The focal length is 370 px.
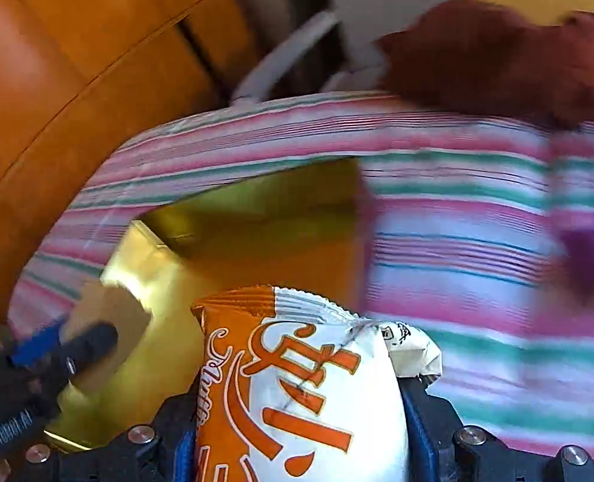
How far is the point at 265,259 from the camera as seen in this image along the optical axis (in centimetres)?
33.3

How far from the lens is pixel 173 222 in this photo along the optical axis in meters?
0.40

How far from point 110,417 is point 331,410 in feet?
0.98

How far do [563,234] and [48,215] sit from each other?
3.314ft

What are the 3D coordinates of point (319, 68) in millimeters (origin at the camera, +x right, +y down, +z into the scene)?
(67, -545, 1056)

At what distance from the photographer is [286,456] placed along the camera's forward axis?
2.73 inches

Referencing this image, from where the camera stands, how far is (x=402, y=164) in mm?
332

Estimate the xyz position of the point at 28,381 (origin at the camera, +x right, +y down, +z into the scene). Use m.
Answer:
(-0.131, 0.064, 0.131)

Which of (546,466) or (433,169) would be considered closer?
(546,466)

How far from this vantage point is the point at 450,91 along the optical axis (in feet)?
1.08

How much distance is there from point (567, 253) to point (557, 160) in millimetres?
115

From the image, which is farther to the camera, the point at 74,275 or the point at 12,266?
the point at 12,266

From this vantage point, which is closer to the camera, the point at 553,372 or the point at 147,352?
the point at 553,372

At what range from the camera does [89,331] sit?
0.19 metres

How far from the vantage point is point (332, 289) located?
0.28 m

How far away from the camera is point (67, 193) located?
0.82 metres

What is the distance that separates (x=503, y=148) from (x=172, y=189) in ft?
1.42

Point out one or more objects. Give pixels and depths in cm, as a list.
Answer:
- orange-and-white snack packet (301, 440): 7.1 cm
- dark red garment (574, 60): 21.5 cm
- tray (248, 208): 36.0 cm
